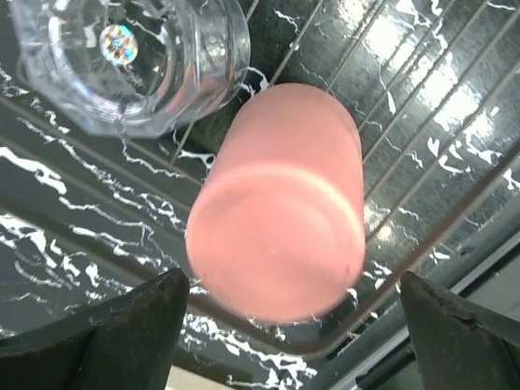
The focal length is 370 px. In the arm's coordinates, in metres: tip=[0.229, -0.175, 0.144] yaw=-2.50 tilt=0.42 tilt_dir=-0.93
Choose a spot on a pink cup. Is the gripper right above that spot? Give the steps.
Pink cup: pixel (277, 245)
Spot straight below the gripper: (295, 275)
Gap right in the image: about -0.006 m
Gap up in the image: about 0.024 m
Image right, in the arm's axes = (cos(yaw), sin(yaw)) = (cos(-2.50), sin(-2.50)) = (-0.801, -0.598)
Image up, in the arm's axes = (-sin(yaw), cos(yaw)) = (0.598, -0.801)
Move = gap right * image right + gap up * image up = -0.006 * (-0.801, -0.598) + 0.024 * (0.598, -0.801) = (0.019, -0.016) m
Goal = tip + move = (0.229, -0.175) + (0.019, -0.016) = (0.248, -0.191) m
Length of the move = sqrt(0.019^2 + (-0.016)^2) = 0.025 m
Lined up (within 0.02 m)? 0.025 >= 0.02, so no
